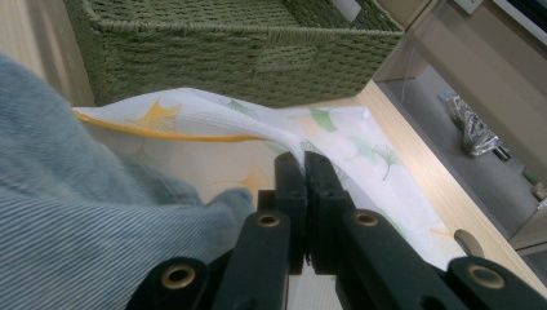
Q: Kindly provide the distance between the jeans located at column 78, row 213 and the point at column 481, row 202.
(A) 27.6 inches
(B) 88.9 inches
(C) 49.5 inches
A: (B)
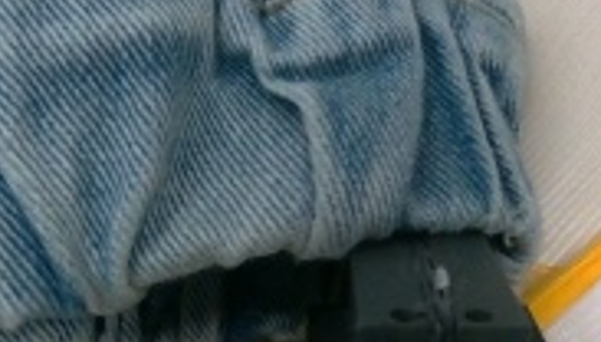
Q: Kindly provide the distance between the point at column 579, row 271 and the denim located at column 64, row 70.
(A) 3.1 inches
(B) 2.1 inches
A: (A)
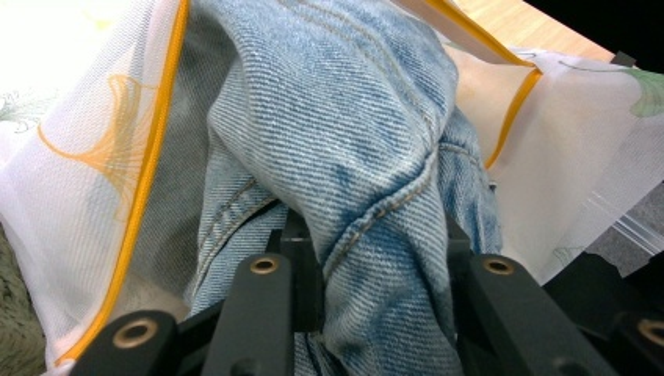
Q: Kindly provide the distance between the point at column 24, row 41 and the denim jeans located at column 345, row 133.
(A) 2.9 inches
(B) 13.6 inches
(C) 4.8 inches
(D) 8.1 inches
A: (B)
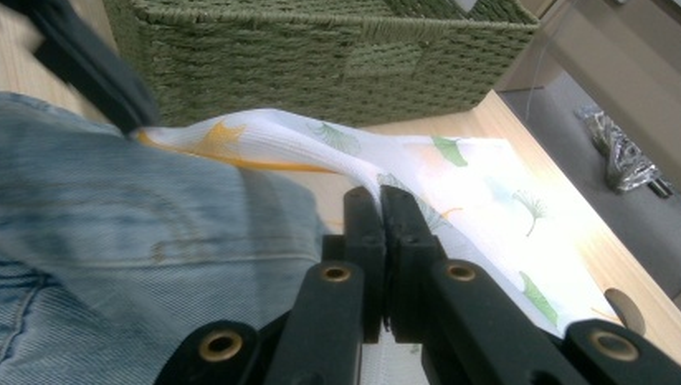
Q: Kindly provide the distance between the denim located at column 116, row 215 and the point at column 227, row 78.
(A) 52.6 inches
(B) 24.2 inches
(C) 5.1 inches
(D) 11.1 inches
A: (C)
